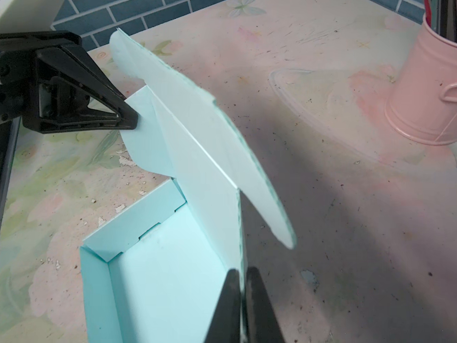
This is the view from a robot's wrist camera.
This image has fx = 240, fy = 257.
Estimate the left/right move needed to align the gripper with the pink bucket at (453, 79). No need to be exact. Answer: 205 millimetres to the right
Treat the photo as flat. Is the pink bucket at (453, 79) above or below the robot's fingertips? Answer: above
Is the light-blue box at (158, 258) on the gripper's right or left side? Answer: left
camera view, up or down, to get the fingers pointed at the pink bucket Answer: up
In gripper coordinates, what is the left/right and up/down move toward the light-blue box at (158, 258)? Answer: 81 millimetres to the left, 117 millimetres down
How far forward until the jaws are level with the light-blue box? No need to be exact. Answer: approximately 105 millimetres
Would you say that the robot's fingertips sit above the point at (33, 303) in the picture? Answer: yes
